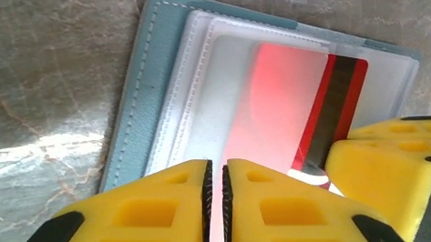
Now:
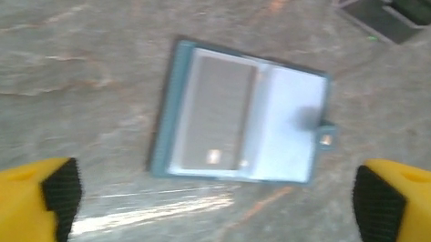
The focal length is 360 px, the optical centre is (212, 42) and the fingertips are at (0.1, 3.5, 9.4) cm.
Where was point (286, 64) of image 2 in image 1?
[367, 39]
